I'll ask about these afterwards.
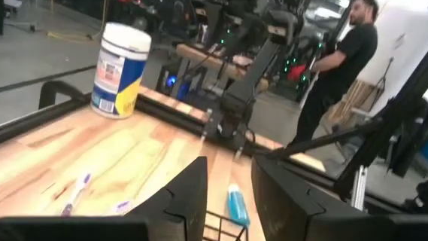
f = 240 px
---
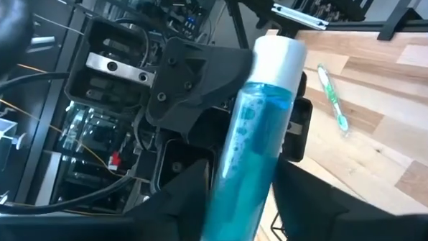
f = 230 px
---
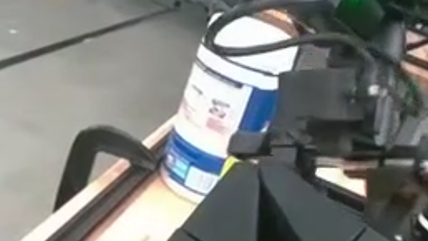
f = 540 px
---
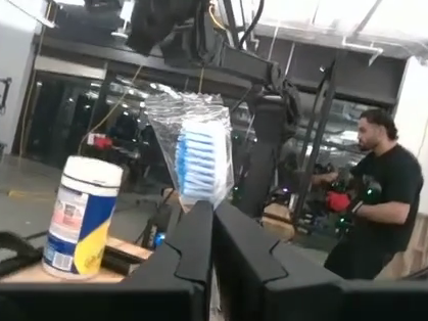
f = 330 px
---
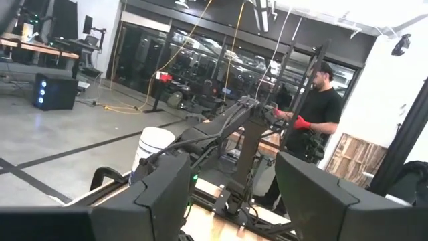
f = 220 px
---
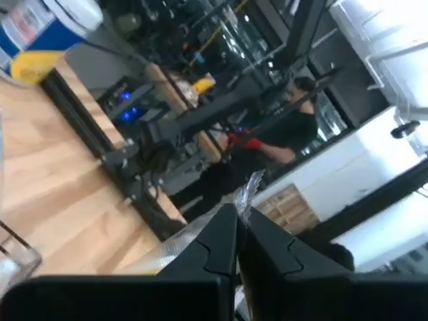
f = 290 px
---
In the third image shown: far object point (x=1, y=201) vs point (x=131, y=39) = Point (x=131, y=39).
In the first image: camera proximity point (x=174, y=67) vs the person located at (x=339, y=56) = The person located at (x=339, y=56).
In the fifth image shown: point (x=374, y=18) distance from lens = 3.80 m.
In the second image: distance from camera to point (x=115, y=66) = 0.15 m.
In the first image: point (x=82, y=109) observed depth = 0.59 m.
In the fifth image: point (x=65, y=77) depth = 3.23 m.
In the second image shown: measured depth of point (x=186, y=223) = 0.06 m.
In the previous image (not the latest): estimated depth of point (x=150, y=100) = 5.11 m.
